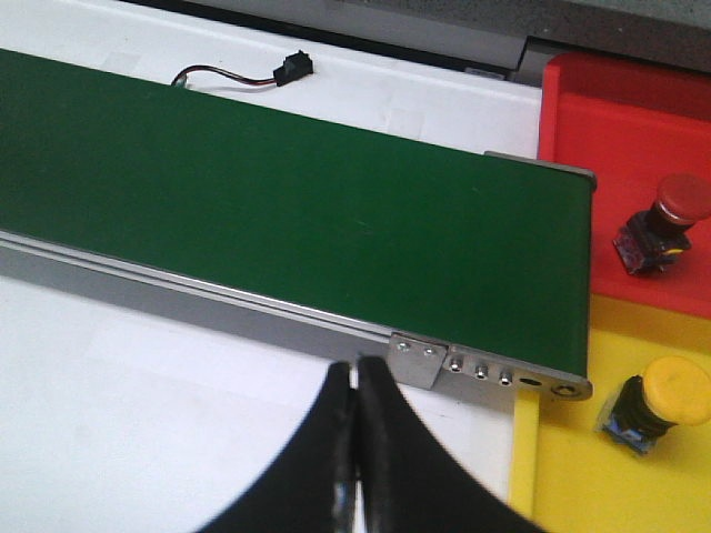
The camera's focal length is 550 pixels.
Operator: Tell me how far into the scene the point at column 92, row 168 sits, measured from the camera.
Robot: In this image, the depth of the point at column 92, row 168 is roughly 14.5 inches.
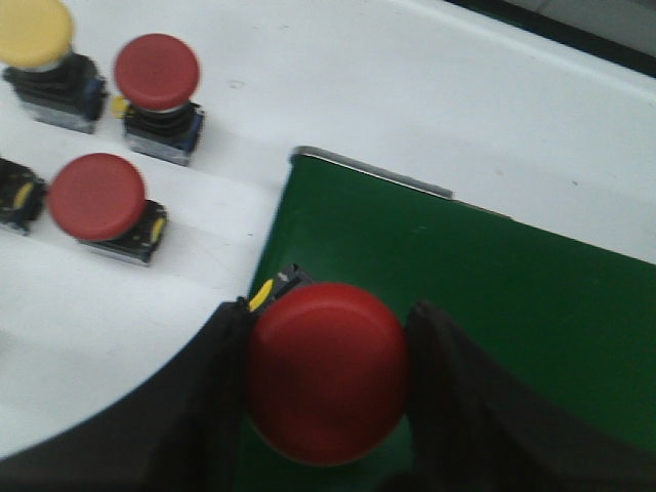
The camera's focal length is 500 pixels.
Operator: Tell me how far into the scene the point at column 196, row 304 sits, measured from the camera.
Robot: In this image, the depth of the point at column 196, row 304 is roughly 10.9 inches.
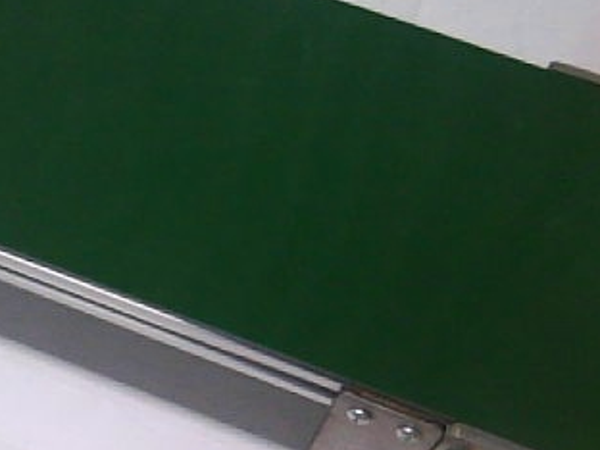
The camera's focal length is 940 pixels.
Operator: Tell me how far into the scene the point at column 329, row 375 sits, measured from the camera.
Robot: In this image, the depth of the point at column 329, row 375 is roughly 11.6 inches.
